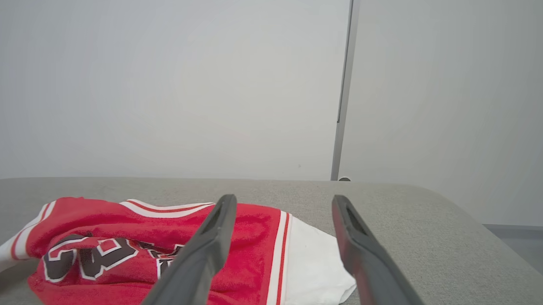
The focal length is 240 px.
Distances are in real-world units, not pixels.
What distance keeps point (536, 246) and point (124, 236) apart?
131.9 cm

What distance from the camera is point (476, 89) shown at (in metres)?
0.65

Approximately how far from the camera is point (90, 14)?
61.0 cm

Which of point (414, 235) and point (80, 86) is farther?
point (80, 86)

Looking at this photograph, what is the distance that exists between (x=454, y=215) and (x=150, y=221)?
456mm

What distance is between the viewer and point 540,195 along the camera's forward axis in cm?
73.8

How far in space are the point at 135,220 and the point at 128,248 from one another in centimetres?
5.0

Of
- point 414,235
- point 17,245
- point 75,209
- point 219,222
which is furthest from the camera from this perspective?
point 414,235

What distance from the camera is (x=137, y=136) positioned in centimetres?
71.8

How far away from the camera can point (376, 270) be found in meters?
0.07

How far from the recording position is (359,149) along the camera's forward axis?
721mm

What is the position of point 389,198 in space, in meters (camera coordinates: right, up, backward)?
(0.220, -0.085, -0.437)

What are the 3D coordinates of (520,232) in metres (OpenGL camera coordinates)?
(0.929, -0.299, -0.817)

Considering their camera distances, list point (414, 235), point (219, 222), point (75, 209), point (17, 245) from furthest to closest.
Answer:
point (414, 235), point (75, 209), point (17, 245), point (219, 222)

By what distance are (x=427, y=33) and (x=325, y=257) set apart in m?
0.65

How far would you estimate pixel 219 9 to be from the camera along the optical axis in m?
0.60

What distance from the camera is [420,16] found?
595mm

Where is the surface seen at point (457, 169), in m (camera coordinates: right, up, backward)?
(0.587, -0.052, -0.727)

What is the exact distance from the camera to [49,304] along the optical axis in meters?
0.20

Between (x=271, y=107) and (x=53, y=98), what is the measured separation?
618 millimetres

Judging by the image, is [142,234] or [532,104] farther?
[532,104]

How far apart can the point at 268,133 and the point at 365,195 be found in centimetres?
34.6

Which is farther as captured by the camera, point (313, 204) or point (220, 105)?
point (220, 105)
